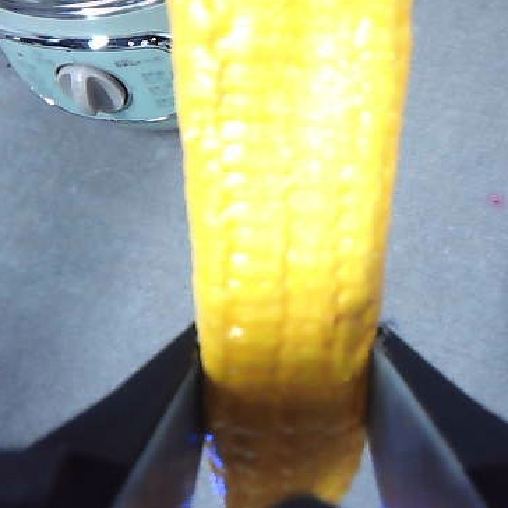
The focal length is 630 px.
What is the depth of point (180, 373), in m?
0.10
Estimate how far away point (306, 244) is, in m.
0.10
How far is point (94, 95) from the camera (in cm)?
36.4
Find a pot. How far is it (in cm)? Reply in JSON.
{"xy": [63, 55], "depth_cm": 34.6}
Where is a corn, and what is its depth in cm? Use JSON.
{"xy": [289, 117], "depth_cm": 9.1}
